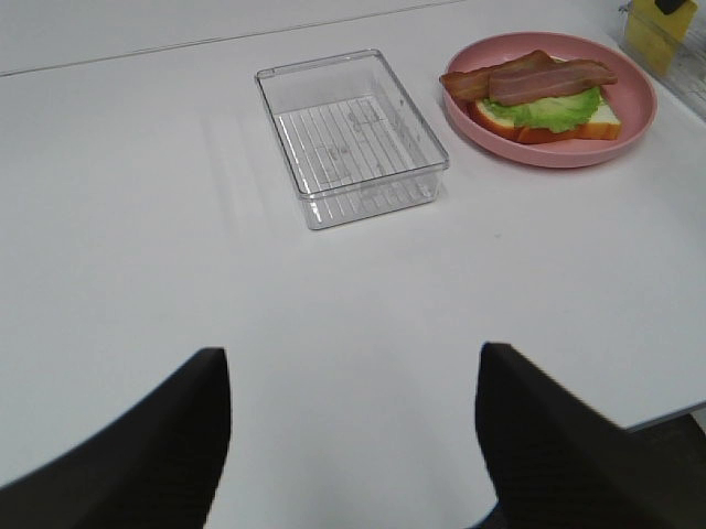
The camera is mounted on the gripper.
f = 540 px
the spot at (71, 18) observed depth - 71.5 centimeters
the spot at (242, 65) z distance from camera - 64.4 centimeters
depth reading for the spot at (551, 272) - 44.3 centimeters
